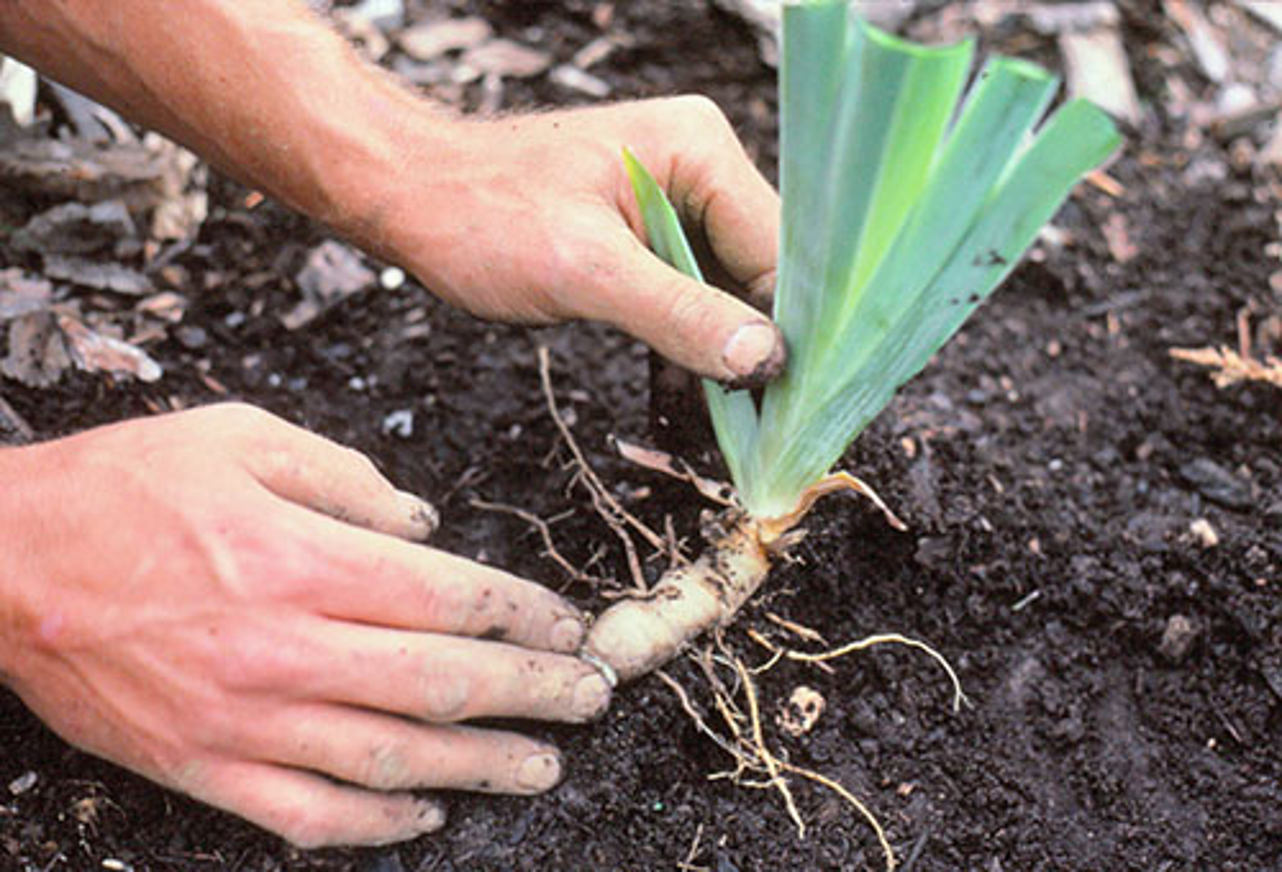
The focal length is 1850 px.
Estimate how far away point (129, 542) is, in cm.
44.9
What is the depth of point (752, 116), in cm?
72.3
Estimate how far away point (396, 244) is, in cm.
52.0
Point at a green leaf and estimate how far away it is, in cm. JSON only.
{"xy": [939, 296], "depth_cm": 44.5}
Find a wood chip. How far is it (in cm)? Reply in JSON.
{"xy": [106, 352], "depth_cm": 58.4}
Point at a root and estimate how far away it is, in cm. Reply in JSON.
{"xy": [706, 586], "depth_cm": 50.8}
